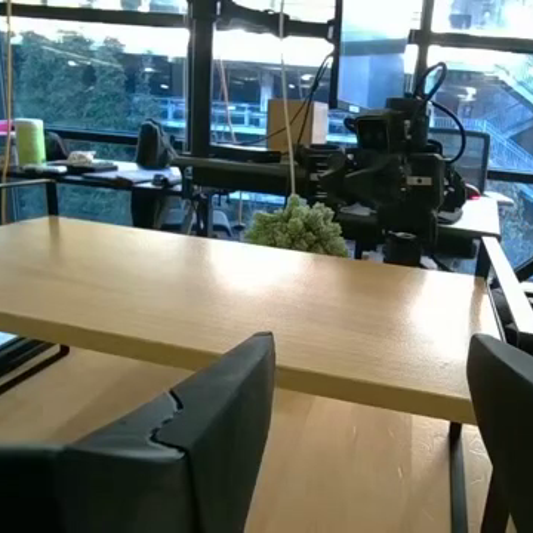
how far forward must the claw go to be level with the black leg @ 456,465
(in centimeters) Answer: 21.1 cm
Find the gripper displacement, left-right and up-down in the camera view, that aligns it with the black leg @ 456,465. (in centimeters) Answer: 9.0 cm to the right and 22.2 cm down
